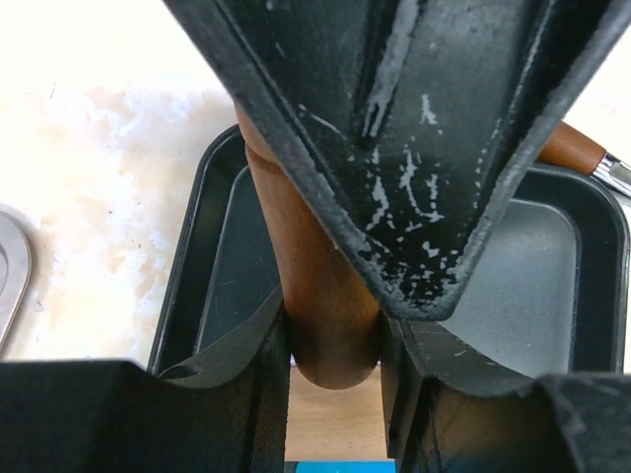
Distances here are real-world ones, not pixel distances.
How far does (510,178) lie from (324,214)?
2.9cm

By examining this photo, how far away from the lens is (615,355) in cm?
21.1

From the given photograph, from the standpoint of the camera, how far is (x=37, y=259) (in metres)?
0.265

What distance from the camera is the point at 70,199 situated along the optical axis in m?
0.271

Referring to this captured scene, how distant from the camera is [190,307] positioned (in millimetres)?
243

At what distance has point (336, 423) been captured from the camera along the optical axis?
0.510ft

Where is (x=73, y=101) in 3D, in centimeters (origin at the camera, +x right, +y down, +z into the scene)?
(-15.6, -8.7, 28.3)

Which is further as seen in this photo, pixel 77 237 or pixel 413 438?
pixel 77 237

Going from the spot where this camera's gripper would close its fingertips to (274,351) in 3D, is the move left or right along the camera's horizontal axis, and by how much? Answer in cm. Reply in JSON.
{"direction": "left", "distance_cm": 1.9}

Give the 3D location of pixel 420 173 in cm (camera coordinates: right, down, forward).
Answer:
(1.6, -0.9, 6.2)

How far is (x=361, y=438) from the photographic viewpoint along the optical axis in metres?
0.156

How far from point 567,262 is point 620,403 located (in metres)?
0.245

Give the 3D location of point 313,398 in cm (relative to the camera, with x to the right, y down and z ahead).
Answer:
(-0.1, 5.9, 15.5)

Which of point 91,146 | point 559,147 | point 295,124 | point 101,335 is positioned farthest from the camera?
point 91,146

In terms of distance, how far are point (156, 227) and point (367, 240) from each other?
22.3 cm

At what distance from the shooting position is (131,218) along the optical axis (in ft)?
0.873

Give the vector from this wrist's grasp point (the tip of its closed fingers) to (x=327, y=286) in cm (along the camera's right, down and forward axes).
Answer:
(-0.7, -0.7, -4.7)

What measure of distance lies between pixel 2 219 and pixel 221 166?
0.135 metres

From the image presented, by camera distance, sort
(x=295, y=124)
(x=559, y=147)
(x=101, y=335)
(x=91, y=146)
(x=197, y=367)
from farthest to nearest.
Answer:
(x=91, y=146) > (x=101, y=335) > (x=559, y=147) > (x=197, y=367) > (x=295, y=124)

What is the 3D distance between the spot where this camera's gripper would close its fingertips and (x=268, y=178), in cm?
7.2

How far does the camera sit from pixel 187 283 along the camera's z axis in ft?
0.784

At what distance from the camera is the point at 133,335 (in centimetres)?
25.3

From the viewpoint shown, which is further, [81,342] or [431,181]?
[81,342]

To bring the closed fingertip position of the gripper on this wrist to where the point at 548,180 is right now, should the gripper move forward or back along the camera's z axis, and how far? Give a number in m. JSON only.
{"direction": "forward", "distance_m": 0.088}

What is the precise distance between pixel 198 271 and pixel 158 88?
12.6 centimetres

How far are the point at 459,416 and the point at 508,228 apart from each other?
0.701 feet

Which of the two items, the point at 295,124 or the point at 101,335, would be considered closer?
the point at 295,124
